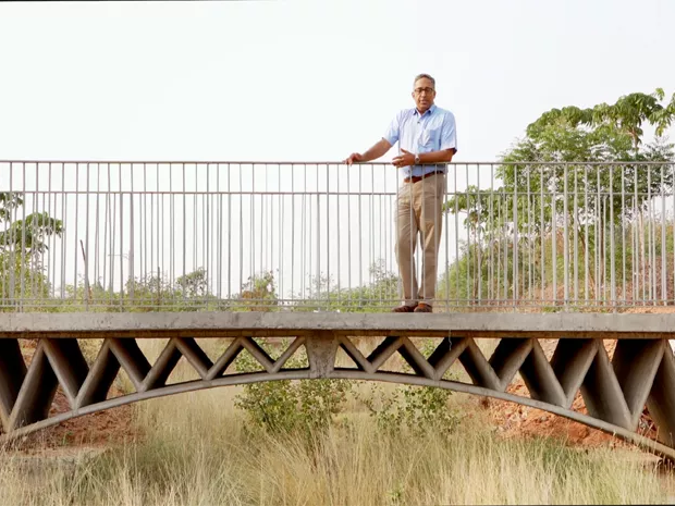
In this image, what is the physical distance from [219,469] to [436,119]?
5134 mm

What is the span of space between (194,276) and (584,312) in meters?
4.48

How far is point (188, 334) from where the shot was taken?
9.92 m

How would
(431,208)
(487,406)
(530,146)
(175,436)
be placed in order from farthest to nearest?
1. (530,146)
2. (487,406)
3. (175,436)
4. (431,208)

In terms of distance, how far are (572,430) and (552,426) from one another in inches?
13.6

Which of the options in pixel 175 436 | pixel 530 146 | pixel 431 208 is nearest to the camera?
pixel 431 208

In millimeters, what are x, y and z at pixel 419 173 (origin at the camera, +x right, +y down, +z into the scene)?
(912, -882, 9645)

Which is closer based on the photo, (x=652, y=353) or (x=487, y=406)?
(x=652, y=353)

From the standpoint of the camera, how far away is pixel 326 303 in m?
10.0

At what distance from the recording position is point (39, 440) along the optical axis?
47.9ft

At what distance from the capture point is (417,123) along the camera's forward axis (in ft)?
31.8

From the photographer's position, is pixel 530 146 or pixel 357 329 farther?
pixel 530 146

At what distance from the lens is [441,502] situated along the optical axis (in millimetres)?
8582

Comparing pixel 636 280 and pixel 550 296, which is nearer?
pixel 636 280

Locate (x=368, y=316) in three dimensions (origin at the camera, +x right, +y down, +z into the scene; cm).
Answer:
(34, 69, 954)

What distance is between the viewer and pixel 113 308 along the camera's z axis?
10.7 m

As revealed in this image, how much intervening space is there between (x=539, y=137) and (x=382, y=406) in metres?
15.9

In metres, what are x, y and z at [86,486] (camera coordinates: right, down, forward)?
(-2.98, 2.78, 10.33)

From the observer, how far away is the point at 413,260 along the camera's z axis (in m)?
9.71

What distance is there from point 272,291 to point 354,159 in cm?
193

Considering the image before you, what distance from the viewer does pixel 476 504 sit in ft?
26.0

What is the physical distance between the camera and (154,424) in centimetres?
1505

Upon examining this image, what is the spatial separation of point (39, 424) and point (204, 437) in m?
3.75
